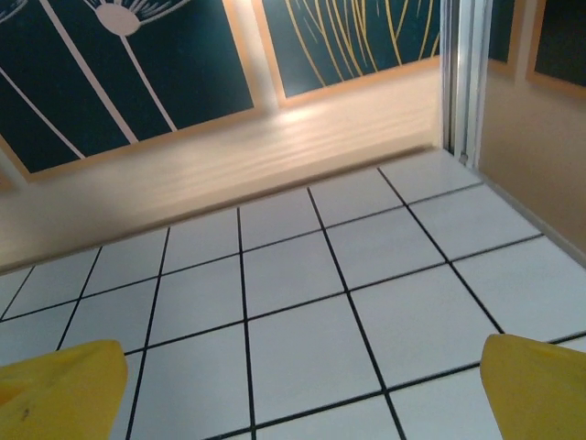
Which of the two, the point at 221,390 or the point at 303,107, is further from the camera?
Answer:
point at 303,107
